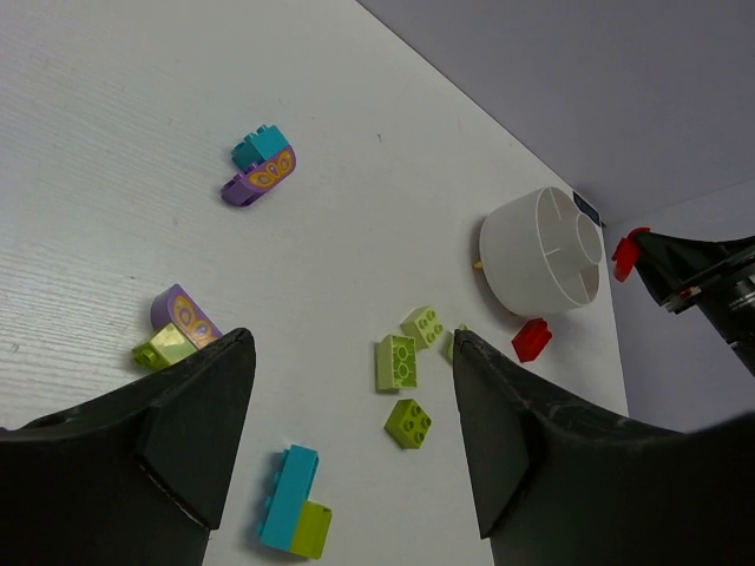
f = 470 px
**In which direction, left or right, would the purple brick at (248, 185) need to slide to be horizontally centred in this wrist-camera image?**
right

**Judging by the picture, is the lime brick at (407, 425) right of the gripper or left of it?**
right

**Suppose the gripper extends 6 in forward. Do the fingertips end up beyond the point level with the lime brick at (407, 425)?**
yes

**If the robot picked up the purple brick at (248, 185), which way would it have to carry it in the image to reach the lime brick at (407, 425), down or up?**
down

